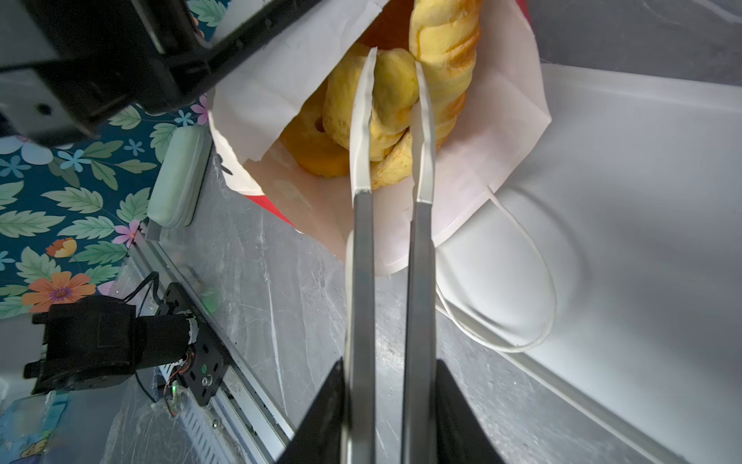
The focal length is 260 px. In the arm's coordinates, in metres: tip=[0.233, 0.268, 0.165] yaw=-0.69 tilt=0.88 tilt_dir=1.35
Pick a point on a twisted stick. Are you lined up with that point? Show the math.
Twisted stick: pixel (445, 36)
Spot straight below the gripper: (385, 373)
Error right in the picture ≈ 0.029 m
Error up in the picture ≈ 0.142 m
Picture right, in the arm's axes = (cos(yaw), sin(yaw)) = (cos(-0.69), sin(-0.69)) = (0.771, -0.637)
Picture up, in the arm's axes = (-sin(yaw), cos(yaw)) = (0.637, 0.771)
Move = error right × picture right + error up × picture up = 0.029 × (0.771, -0.637) + 0.142 × (0.637, 0.771) = (0.113, 0.091) m
Goal = tip + move = (0.233, 0.268) + (0.113, 0.091) = (0.346, 0.359) m
Length of the move = √(0.113² + 0.091²) = 0.145 m
Lined up (within 0.02 m)? 0.145 ≥ 0.02, so no
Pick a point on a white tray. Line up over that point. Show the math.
White tray: pixel (642, 201)
Spot straight below the gripper: (385, 373)
Error right in the picture ≈ 0.129 m
Error up in the picture ≈ 0.089 m
Picture right, in the arm's axes = (cos(yaw), sin(yaw)) = (cos(-0.69), sin(-0.69)) = (0.771, -0.637)
Picture up, in the arm's axes = (-sin(yaw), cos(yaw)) = (0.637, 0.771)
Move = error right × picture right + error up × picture up = 0.129 × (0.771, -0.637) + 0.089 × (0.637, 0.771) = (0.156, -0.014) m
Goal = tip + move = (0.233, 0.268) + (0.156, -0.014) = (0.389, 0.254) m
Length of the move = √(0.156² + (-0.014)²) = 0.157 m
Lined up already (within 0.02 m)? 0.157 ≥ 0.02, so no
